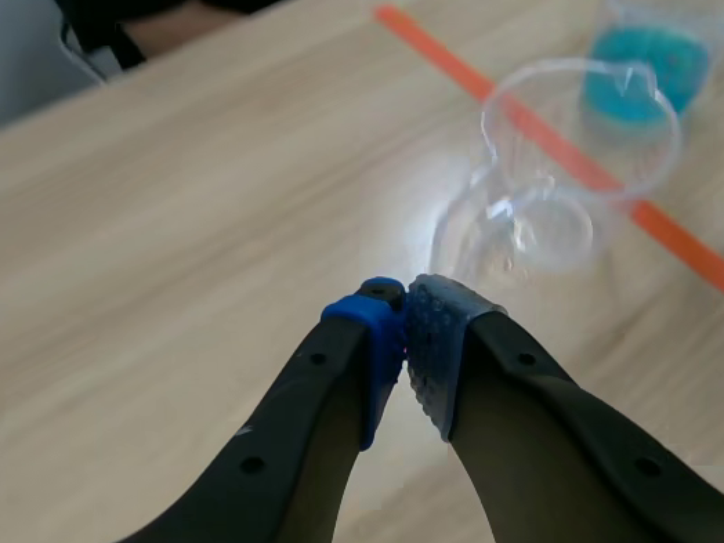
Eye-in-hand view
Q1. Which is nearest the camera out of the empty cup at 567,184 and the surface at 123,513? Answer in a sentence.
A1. Depth-wise, of the empty cup at 567,184 and the surface at 123,513, the nearer is the surface at 123,513.

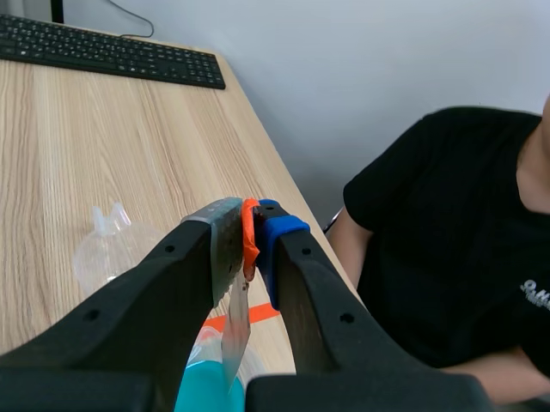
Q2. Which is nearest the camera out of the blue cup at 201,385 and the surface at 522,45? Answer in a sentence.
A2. Depth-wise, of the blue cup at 201,385 and the surface at 522,45, the nearer is the blue cup at 201,385.

